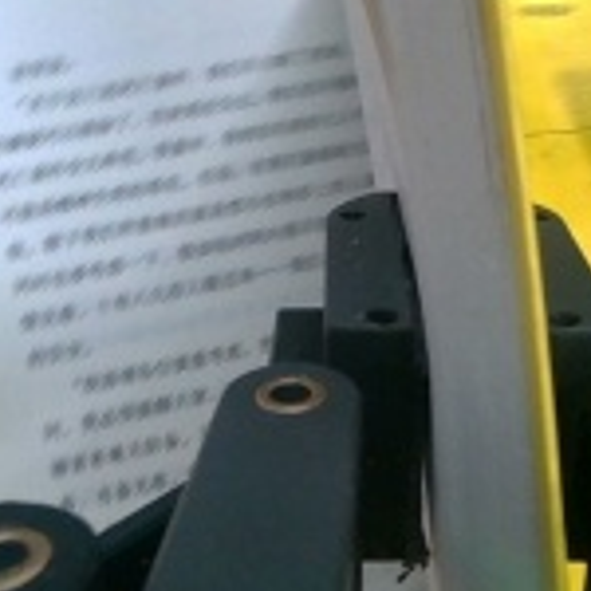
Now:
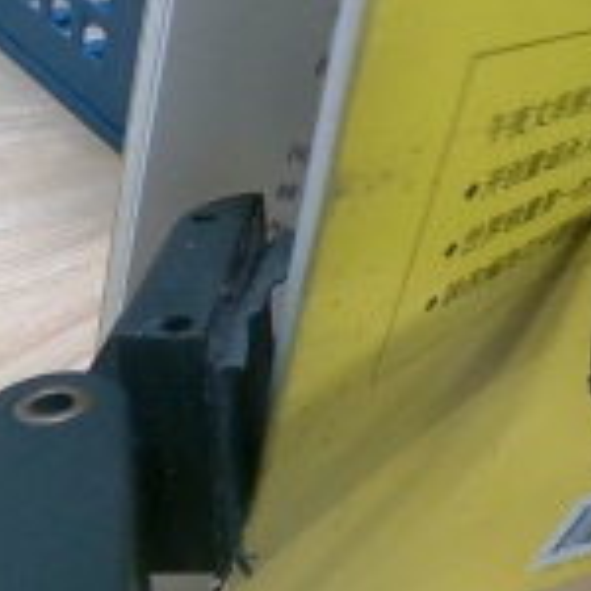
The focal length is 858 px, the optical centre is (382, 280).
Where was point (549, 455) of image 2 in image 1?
hidden
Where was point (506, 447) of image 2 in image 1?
hidden
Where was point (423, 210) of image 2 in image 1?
moved
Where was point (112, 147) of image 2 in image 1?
hidden
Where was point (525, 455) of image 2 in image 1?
hidden
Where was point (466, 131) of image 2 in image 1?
moved
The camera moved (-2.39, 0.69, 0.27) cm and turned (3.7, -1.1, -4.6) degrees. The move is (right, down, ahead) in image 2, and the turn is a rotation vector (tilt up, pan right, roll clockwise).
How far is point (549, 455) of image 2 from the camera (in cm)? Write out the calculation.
Same point in image 1: hidden, so can't triangulate
Depth by eye ≈ 15.8 cm
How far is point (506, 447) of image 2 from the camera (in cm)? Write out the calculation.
Same point in image 1: hidden, so can't triangulate
Depth by eye ≈ 14.1 cm
